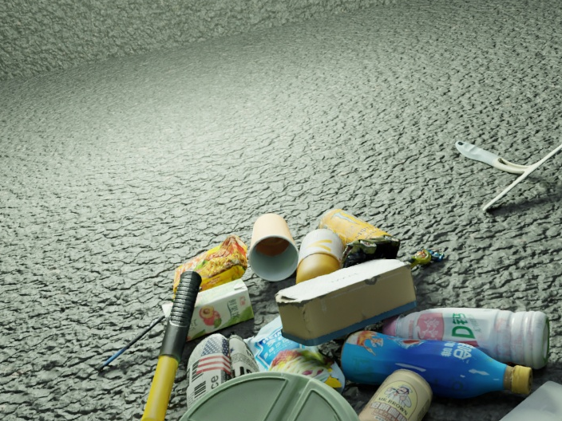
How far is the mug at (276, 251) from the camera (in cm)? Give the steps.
Edges: (273, 213), (273, 281)
Actual span ≈ 11.1 cm
Span in pixels = 281 - 213 = 68 px
Focal length ≈ 730 px
Distance = focal length × actual span / span in pixels = 730 × 11.1 / 68 = 119.2 cm
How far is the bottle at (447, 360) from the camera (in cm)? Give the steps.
Edges: (341, 354), (532, 380)
Actual span ≈ 22.4 cm
Span in pixels = √((532 - 341)² + (380 - 354)²) = 193 px
Distance = focal length × actual span / span in pixels = 730 × 22.4 / 193 = 84.7 cm
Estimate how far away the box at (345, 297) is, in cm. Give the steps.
Edges: (282, 322), (412, 278)
Actual span ≈ 17.2 cm
Span in pixels = √((412 - 282)² + (322 - 278)²) = 137 px
Distance = focal length × actual span / span in pixels = 730 × 17.2 / 137 = 91.6 cm
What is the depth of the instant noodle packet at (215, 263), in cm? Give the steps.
Edges: (174, 292), (247, 248)
Actual span ≈ 13.3 cm
Span in pixels = √((247 - 174)² + (292 - 248)²) = 85 px
Distance = focal length × actual span / span in pixels = 730 × 13.3 / 85 = 114.2 cm
